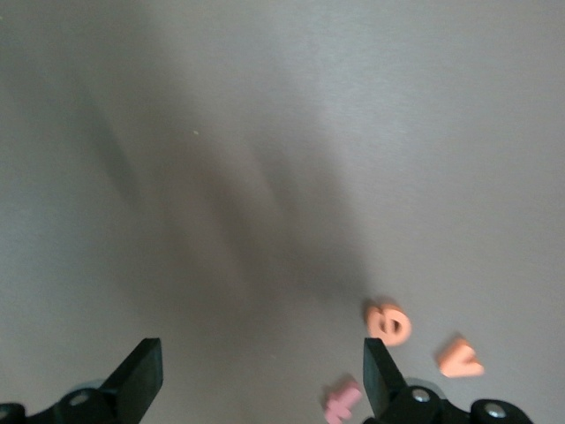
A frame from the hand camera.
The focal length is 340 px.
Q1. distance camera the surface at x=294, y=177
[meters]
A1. approx. 0.204m

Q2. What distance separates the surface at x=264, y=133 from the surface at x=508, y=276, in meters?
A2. approx. 0.172m

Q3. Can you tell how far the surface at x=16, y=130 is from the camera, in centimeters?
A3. approx. 20.8cm

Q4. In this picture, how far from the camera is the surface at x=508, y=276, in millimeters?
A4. approx. 209mm

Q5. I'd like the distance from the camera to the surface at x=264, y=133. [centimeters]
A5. approx. 19.9cm

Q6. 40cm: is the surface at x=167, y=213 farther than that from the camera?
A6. no

